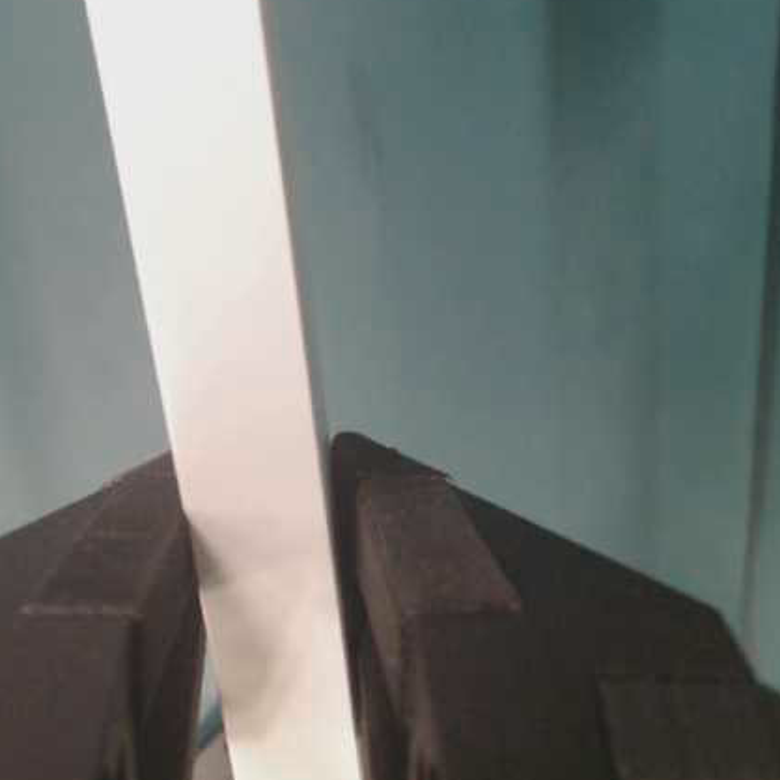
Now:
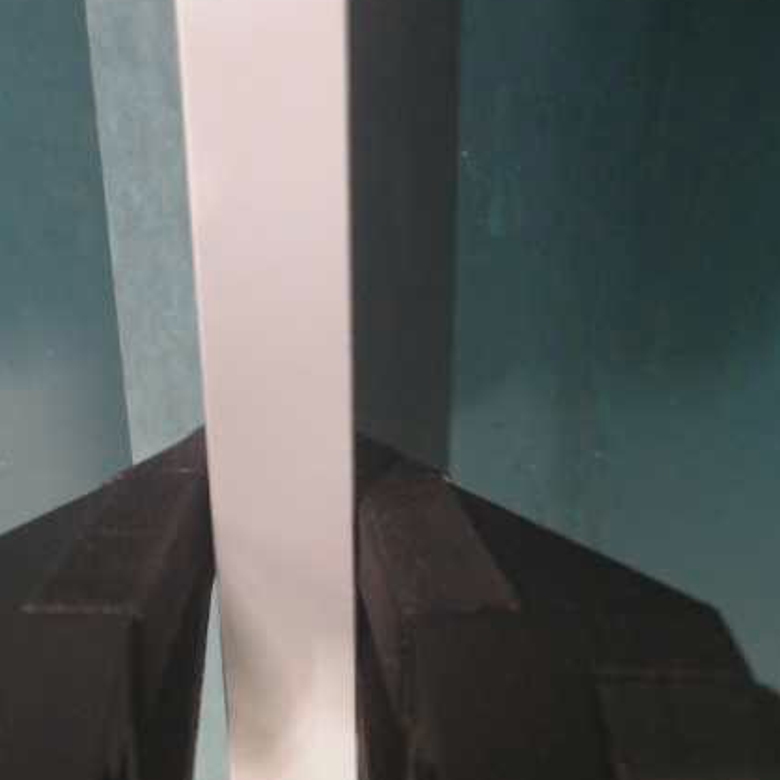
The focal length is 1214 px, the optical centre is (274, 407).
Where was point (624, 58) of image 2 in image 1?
out of view
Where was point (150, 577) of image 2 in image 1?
on the gripper
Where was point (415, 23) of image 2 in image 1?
out of view
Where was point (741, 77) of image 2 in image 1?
out of view
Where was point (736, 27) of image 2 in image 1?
out of view
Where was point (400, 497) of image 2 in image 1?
on the gripper
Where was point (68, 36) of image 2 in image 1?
out of view
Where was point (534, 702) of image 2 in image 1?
on the gripper
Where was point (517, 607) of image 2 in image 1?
on the gripper
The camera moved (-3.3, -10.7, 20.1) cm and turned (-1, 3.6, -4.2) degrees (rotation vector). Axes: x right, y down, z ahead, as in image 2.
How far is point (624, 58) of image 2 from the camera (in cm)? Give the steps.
Same point in image 1: out of view, so can't triangulate
Estimated depth ≈ 15.2 cm
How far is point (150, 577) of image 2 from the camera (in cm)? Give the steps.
Same point in image 1: it moves with the camera, so can't triangulate
Estimated depth ≈ 9.6 cm
